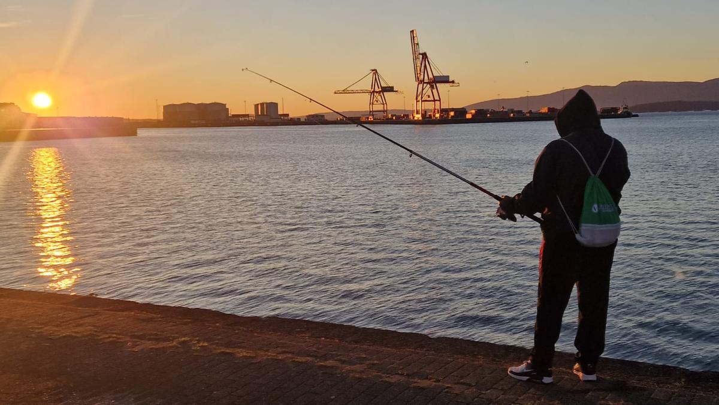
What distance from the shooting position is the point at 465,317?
28.9 feet

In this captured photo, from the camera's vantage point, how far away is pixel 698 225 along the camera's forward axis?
52.7ft

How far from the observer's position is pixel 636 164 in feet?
129

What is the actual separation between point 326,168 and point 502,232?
26672mm

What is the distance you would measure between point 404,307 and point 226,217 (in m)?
10.8

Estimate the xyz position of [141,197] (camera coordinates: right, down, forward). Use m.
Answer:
(-7.88, -0.20, 25.89)

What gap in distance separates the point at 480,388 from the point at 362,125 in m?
3.27

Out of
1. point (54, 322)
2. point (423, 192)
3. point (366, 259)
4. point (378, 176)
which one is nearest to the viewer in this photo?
point (54, 322)

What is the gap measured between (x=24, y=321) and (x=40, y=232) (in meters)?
11.7

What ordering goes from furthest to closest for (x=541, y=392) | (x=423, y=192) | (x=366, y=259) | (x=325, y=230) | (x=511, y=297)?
(x=423, y=192) > (x=325, y=230) > (x=366, y=259) > (x=511, y=297) > (x=541, y=392)

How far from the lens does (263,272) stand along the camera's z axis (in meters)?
11.6

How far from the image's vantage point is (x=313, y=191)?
27188 mm

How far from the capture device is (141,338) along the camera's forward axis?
5.66 metres

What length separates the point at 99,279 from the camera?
11.2 m

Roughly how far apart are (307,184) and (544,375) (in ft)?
86.5

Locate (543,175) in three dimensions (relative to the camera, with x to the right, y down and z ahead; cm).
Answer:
(110, -16, 426)

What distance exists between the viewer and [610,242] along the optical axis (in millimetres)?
4176

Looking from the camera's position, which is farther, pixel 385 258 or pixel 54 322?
pixel 385 258

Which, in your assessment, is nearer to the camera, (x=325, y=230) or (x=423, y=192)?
(x=325, y=230)

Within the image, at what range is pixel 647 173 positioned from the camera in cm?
3288

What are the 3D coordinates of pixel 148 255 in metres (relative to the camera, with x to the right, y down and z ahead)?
(-3.90, 0.99, 13.27)

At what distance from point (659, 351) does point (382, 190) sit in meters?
20.2
